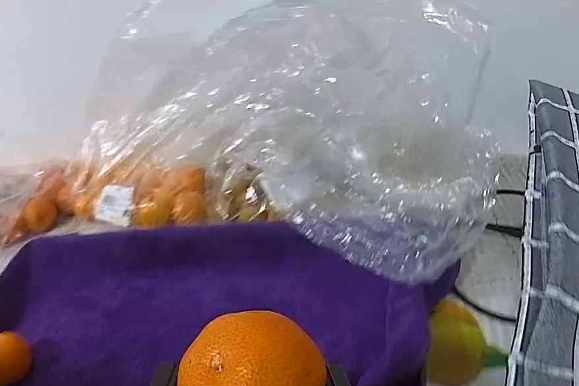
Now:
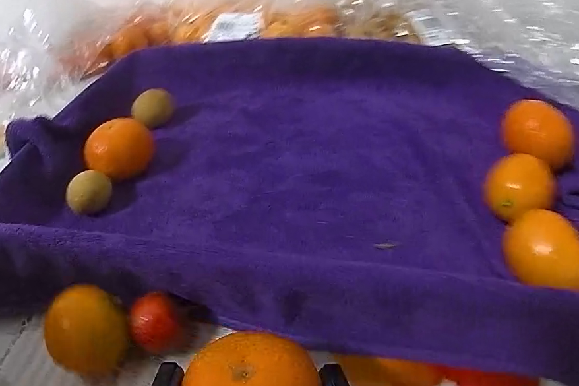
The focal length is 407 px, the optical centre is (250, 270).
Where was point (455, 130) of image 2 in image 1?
hidden
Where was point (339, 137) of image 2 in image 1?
[169, 340]
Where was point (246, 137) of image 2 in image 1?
[100, 342]
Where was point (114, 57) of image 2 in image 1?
[27, 228]
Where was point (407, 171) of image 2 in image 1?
hidden
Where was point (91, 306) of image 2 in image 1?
out of view
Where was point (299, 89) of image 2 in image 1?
[153, 278]
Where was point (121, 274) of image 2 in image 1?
out of view
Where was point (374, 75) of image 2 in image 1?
[215, 259]
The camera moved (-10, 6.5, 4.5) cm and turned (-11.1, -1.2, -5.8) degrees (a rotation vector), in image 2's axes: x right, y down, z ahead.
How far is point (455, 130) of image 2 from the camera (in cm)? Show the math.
Match in image 1: hidden, so can't triangulate
Estimated depth ≈ 21.1 cm
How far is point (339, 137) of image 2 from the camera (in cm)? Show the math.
Match in image 1: (169, 340)
Lens distortion: too large to triangulate
Estimated depth ≈ 22.0 cm
